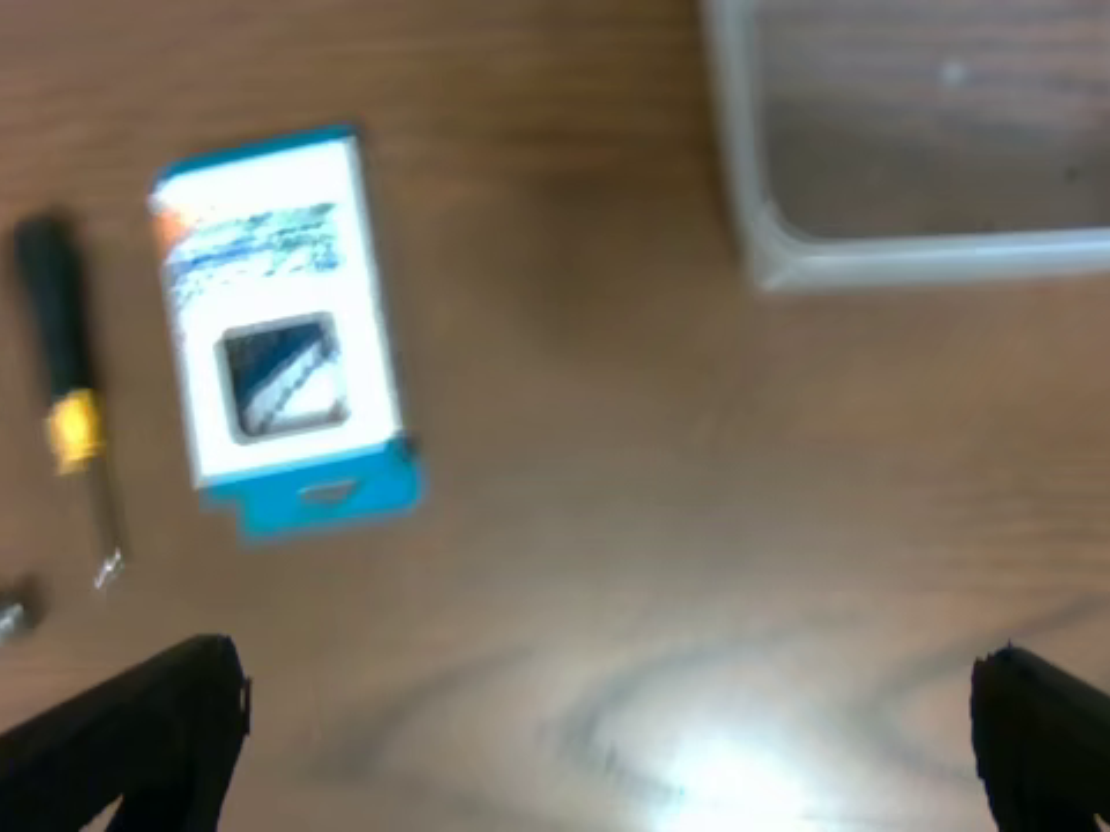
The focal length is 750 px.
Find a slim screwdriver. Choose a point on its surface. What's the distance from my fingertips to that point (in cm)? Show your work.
Where the fingertips would meet: at (604, 682), depth ~ 9.5 cm
Slim screwdriver: at (47, 262), depth ~ 30.0 cm
Ahead = object depth - fingertip depth = 30.0 - 9.5 = 20.5 cm
Right of the fingertips ~ -22.7 cm
Down from the fingertips ~ -9.6 cm
Total distance = sqrt(ahead**2 + right**2 + down**2) = sqrt(20.5**2 + (-22.7)**2 + (-9.6)**2) = 32.1 cm
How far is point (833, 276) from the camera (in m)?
0.294
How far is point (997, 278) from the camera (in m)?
0.290
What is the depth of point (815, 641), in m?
0.290
